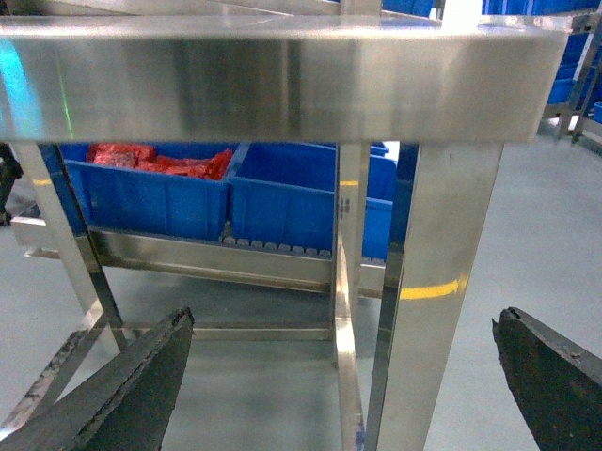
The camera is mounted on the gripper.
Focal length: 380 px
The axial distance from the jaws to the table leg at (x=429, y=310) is 80 mm.
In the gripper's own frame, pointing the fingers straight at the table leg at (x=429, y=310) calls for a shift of 56 mm right and 69 mm down.
